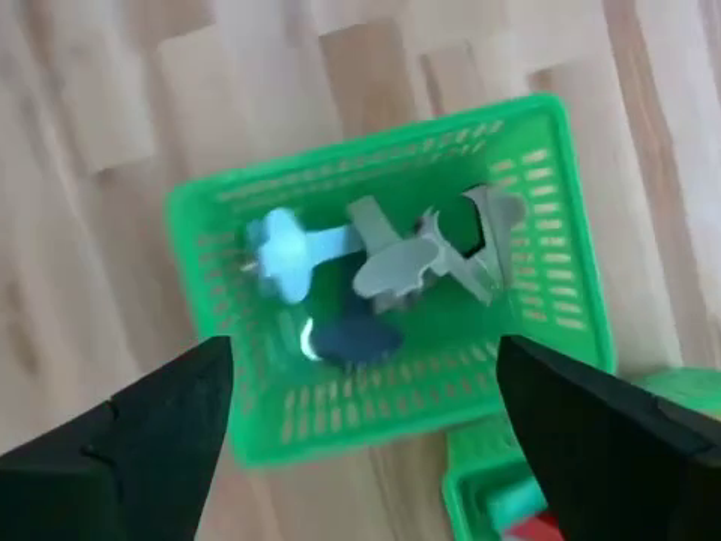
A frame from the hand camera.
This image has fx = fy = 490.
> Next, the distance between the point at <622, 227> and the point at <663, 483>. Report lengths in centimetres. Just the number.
21.2
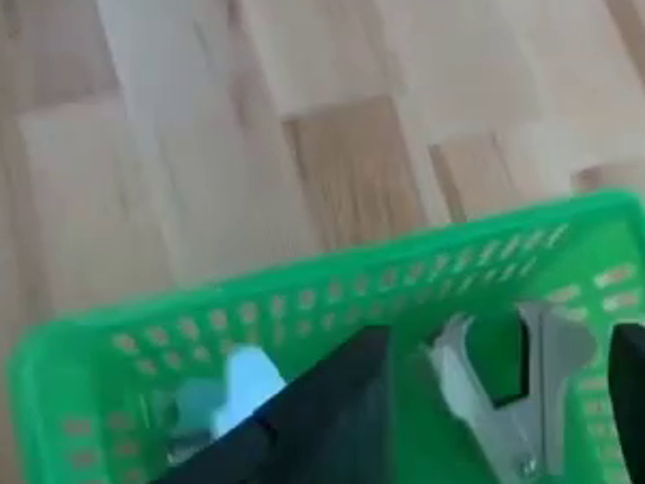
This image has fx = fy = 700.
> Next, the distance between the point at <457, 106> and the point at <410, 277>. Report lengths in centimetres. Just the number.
8.9
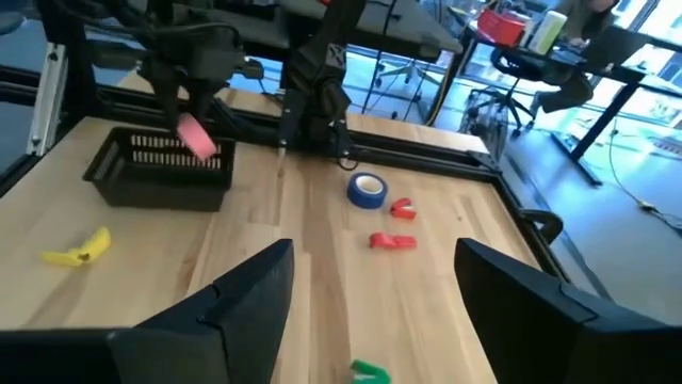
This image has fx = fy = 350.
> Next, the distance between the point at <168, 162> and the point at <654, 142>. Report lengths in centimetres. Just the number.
491.5
